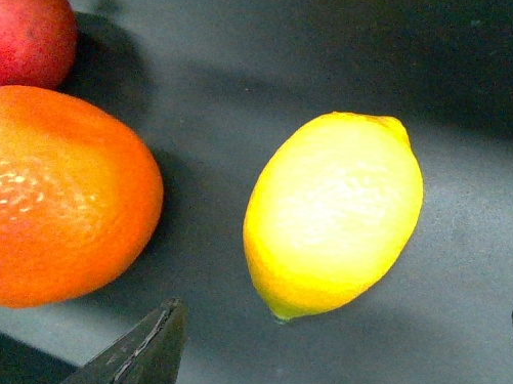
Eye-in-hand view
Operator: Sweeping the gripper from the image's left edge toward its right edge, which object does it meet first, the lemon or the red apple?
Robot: the red apple
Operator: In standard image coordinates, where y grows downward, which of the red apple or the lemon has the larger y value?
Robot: the lemon
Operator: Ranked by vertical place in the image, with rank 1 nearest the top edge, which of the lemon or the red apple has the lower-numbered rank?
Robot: the red apple
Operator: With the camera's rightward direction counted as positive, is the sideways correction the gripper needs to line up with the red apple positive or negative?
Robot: negative
